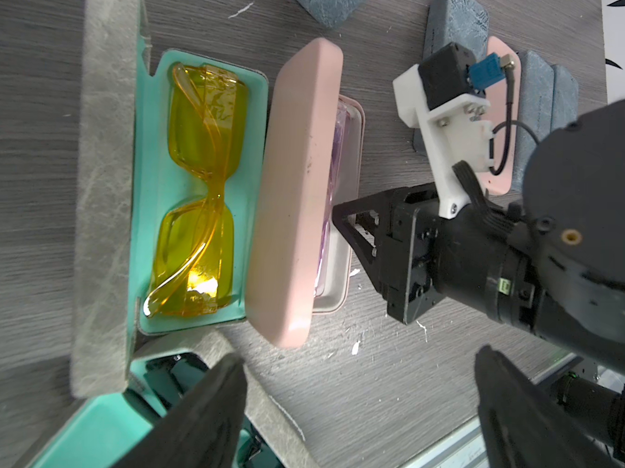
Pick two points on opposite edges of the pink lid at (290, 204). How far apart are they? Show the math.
Actual size ≈ 15.6 cm
Edge pixels: (273, 344), (311, 42)
Size in pixels = √((311 - 273)² + (344 - 42)²) = 304 px
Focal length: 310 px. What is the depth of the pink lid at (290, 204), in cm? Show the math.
Distance from the camera = focal length × actual size / size in pixels = 310 × 15.6 / 304 = 15.9 cm
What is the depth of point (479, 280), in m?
0.16
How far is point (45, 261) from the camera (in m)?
0.17
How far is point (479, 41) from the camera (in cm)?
33.2
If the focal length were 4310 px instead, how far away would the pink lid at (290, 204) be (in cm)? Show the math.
Distance from the camera = focal length × actual size / size in pixels = 4310 × 15.6 / 304 = 221.2 cm
